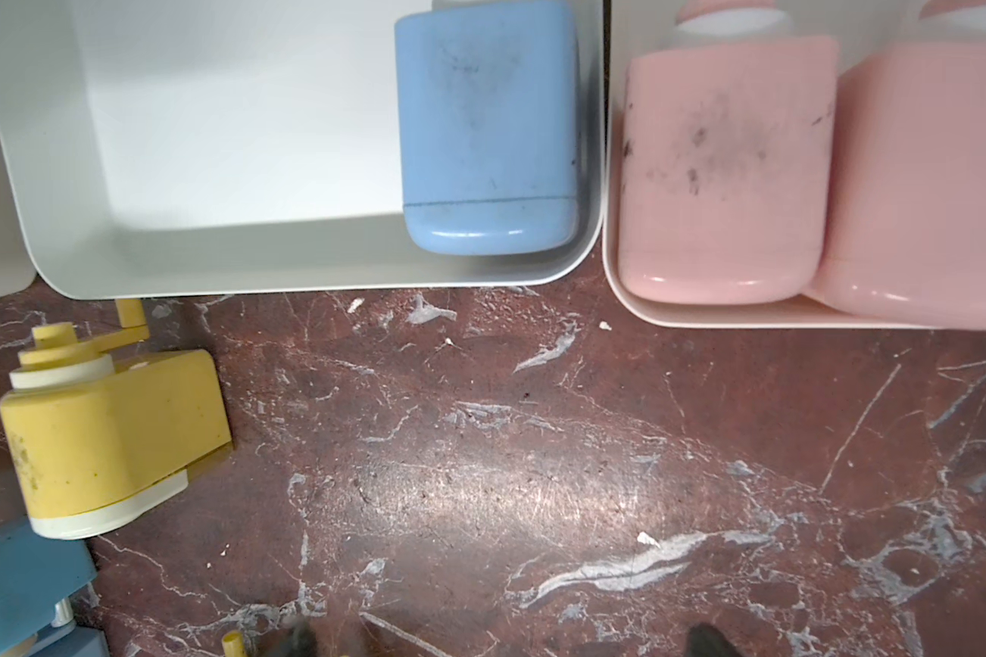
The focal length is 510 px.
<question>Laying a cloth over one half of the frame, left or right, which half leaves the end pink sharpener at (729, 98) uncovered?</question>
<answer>left</answer>
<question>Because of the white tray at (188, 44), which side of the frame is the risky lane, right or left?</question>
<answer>left</answer>
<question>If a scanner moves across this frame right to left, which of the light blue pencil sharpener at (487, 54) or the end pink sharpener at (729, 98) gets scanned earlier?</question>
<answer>the end pink sharpener</answer>
